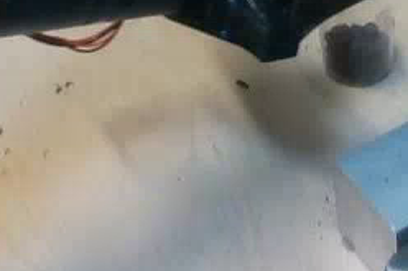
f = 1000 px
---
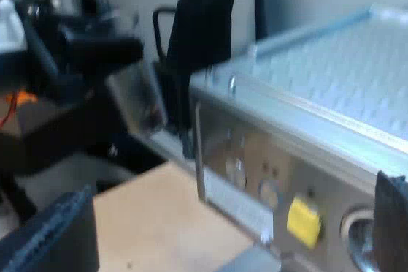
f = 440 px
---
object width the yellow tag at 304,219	2.1 centimetres
